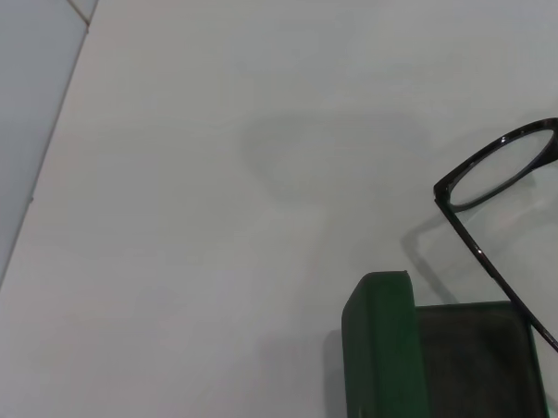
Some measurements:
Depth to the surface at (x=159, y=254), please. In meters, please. The depth is 0.323 m.
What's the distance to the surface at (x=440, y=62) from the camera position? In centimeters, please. 32.5 cm from the camera.
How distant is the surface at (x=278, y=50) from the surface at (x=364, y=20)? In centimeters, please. Best guess: 5.6 cm.
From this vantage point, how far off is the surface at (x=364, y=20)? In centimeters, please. Its depth is about 35.1 cm.
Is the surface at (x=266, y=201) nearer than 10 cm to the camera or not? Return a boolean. False
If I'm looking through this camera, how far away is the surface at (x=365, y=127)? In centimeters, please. Roughly 32.1 cm.
